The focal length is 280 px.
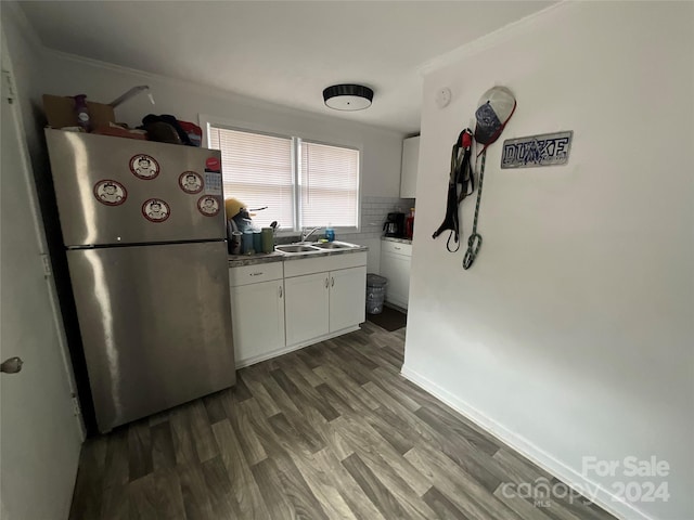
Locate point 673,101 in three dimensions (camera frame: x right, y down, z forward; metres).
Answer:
(1.21, -0.59, 1.03)

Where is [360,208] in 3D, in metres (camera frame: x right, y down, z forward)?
(0.17, -0.65, 3.50)

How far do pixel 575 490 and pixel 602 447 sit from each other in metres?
0.28

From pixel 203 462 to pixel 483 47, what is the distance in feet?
8.91

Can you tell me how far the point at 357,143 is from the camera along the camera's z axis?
130 inches

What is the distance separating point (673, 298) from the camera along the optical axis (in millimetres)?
1076

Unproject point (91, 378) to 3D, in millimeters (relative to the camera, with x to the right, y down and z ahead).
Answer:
(-1423, 662, 1540)

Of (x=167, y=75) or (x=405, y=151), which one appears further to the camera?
(x=405, y=151)

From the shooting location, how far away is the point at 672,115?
103cm

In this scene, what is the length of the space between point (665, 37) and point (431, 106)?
1037 mm

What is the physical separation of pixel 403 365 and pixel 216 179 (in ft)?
6.40

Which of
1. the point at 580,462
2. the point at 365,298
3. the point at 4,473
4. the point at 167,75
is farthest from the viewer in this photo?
the point at 365,298

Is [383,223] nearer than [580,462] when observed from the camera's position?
No

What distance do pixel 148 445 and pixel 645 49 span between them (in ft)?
9.83

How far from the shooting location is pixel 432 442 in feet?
5.34

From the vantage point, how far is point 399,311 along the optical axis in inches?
140

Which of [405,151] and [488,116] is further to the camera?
[405,151]

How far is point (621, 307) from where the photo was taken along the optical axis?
120cm

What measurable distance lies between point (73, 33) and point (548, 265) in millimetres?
2863

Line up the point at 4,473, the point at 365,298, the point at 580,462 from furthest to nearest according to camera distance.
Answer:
the point at 365,298
the point at 580,462
the point at 4,473

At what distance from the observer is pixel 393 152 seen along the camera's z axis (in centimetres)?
367

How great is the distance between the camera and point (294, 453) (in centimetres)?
154

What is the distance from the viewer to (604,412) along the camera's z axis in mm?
1286
